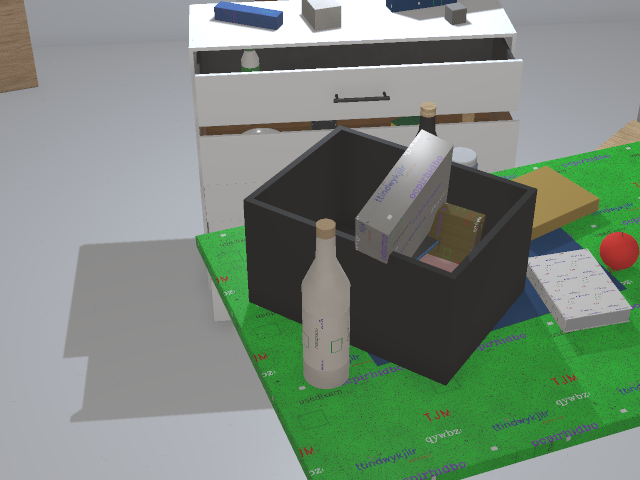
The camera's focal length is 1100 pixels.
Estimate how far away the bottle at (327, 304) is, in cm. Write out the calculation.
Real size ≈ 7.3 cm
Opposite edges: (302, 304), (349, 304)
Size in pixels = 349 − 302 = 47 px
Depth = focal length × real size ÷ size in pixels = 1100 × 7.3 ÷ 47 = 170.9 cm
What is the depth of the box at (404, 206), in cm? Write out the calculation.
Real size ≈ 21.8 cm
Opposite edges: (370, 255), (449, 143)
Size in pixels = √((449 − 370)² + (255 − 143)²) = 137 px
Depth = focal length × real size ÷ size in pixels = 1100 × 21.8 ÷ 137 = 175.0 cm
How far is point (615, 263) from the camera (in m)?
2.013
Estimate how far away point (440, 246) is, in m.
1.879
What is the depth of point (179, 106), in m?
4.336
